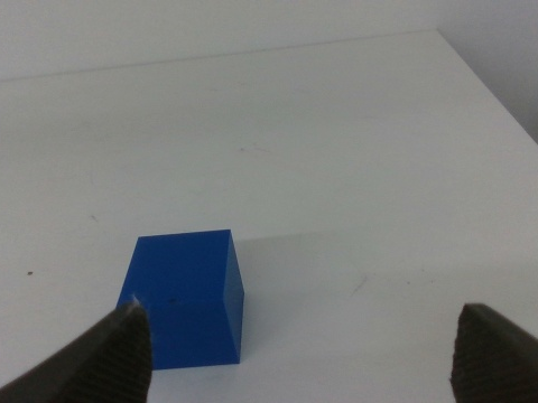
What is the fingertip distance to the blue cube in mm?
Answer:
133 millimeters
